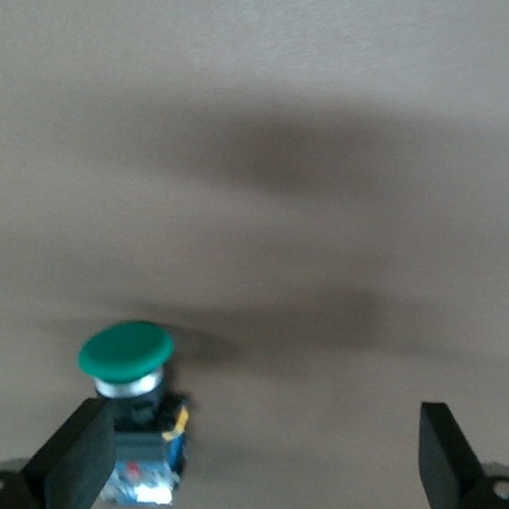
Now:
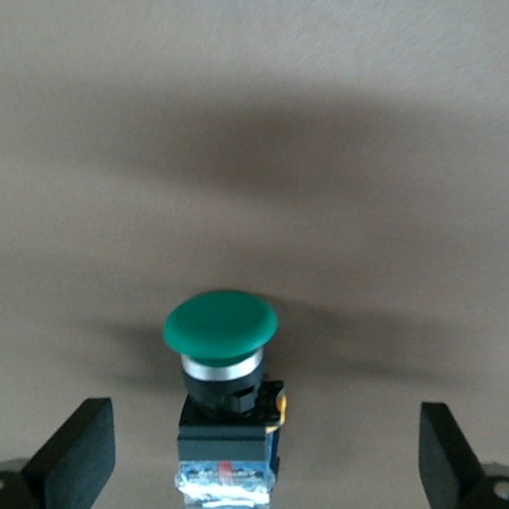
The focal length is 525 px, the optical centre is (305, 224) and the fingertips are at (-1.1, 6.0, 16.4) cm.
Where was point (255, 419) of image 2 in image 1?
[154, 428]
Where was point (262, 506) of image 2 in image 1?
[167, 503]
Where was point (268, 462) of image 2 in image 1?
[168, 464]
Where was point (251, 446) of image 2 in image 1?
[152, 450]
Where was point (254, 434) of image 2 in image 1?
[154, 440]
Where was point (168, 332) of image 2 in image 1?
[81, 358]
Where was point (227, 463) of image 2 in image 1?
[134, 465]
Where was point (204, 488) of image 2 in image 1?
[117, 486]
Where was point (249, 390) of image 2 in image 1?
[148, 404]
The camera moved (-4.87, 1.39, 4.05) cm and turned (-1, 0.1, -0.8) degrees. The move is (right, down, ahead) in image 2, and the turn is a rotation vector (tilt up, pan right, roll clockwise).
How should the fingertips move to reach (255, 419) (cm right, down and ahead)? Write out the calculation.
Same point in image 1: (154, 428)
Lens distortion: small
With the camera's turn undone = (154, 428) rotated by (1, -0.1, 0.8) degrees = (151, 416)
Shift in x = 151 − 255 = -104 px
Pixels from centre = 151 − 305 = -154 px
Depth = (focal length × move right − pixels from centre × move ahead) / shift = (525 × (-4.87) − (-154) × 4.05) / (-104) = (-2556.75 − (-623.7)) / (-104) = -1933.05 / (-104) = 18.6 cm
Right of the camera = (x − centre x) × depth / focal length = (255 − 305) × 18.6 / 525 = -1.8 cm
Down from the camera = (y − centre y) × depth / focal length = (419 − 224) × 18.6 / 525 = 6.9 cm
From the fingertips = (right, down, depth) − fingertips = (-1.8, 6.9, 18.6) − (-1.1, 6.0, 16.4) = (-0.7, 0.9, 2.2) cm
Would closing now pinch that exact spot? no
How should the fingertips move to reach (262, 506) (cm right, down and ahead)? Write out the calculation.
Same point in image 1: (167, 503)
Lens distortion: small
With the camera's turn undone = (167, 503) rotated by (1, -0.1, 0.8) degrees = (163, 490)
Shift in x = 163 − 262 = -99 px
Pixels from centre = 163 − 305 = -142 px
Depth = (focal length × move right − pixels from centre × move ahead) / shift = (525 × (-4.87) − (-142) × 4.05) / (-99) = (-2556.75 − (-575.1)) / (-99) = -1981.65 / (-99) = 20.0 cm
Right of the camera ≈ -1.7 cm
Down from the camera ≈ 10.9 cm
From the fingertips = (right, down, depth) − fingertips = (-1.7, 10.9, 20.0) − (-1.1, 6.0, 16.4) = (-0.6, 4.9, 3.6) cm
Would closing now pinch that exact spot? no
